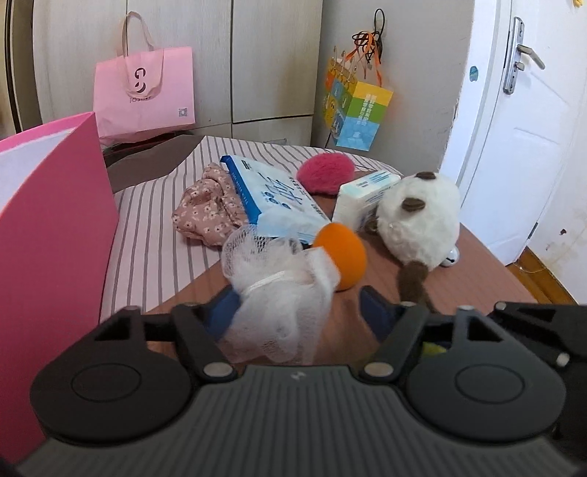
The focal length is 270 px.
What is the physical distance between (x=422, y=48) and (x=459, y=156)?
0.281 metres

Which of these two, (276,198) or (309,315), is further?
(276,198)

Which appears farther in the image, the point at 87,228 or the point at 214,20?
the point at 214,20

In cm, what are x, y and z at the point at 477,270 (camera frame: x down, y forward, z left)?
(4.3, 22.1, -17.4)

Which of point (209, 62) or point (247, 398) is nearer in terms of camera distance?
point (247, 398)

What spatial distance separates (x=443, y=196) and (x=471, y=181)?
0.581 meters

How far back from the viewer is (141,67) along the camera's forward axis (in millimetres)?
608

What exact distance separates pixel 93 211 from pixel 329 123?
0.735 metres

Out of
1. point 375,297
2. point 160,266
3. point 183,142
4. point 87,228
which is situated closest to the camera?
point 375,297

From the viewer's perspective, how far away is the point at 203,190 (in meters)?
0.207

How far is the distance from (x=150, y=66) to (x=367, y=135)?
663mm

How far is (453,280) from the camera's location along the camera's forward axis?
0.209 meters

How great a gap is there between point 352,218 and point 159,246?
167 millimetres

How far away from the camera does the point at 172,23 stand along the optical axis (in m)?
0.625

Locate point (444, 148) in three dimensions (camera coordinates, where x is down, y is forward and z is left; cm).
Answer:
(-18.0, 54.7, -33.7)

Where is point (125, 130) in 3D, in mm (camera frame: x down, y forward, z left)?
(-273, 636, 486)

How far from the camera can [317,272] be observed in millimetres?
141

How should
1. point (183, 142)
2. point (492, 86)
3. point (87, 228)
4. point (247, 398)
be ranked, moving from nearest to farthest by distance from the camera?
point (247, 398)
point (87, 228)
point (183, 142)
point (492, 86)

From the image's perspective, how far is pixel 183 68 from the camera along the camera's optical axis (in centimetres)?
65.5

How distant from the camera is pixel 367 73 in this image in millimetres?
665

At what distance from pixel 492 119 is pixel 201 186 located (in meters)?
0.691

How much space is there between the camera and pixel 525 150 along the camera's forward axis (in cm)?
64.1

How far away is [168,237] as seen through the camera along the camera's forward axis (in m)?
0.222
